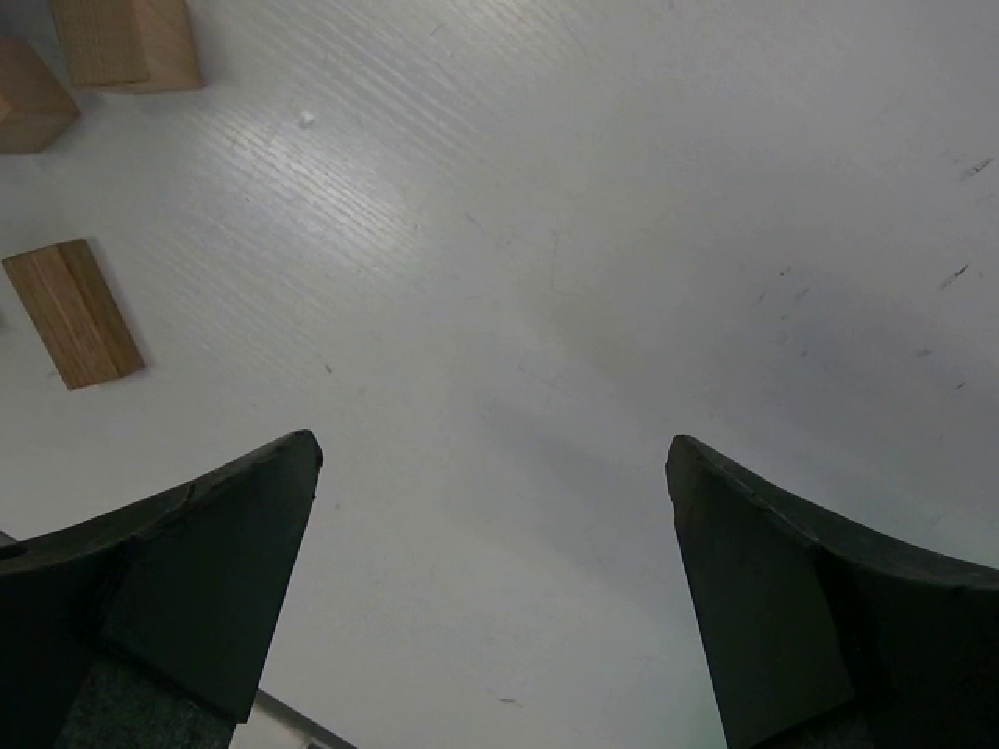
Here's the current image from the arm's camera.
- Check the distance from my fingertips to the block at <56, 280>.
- Around 21.4 cm to the block at <56, 280>.
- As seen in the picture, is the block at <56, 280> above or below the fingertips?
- In the picture, the block at <56, 280> is above the fingertips.
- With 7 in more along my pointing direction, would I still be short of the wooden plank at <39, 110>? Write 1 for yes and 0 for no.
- 0
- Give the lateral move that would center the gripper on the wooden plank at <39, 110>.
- It comes to 16.8 cm to the left.
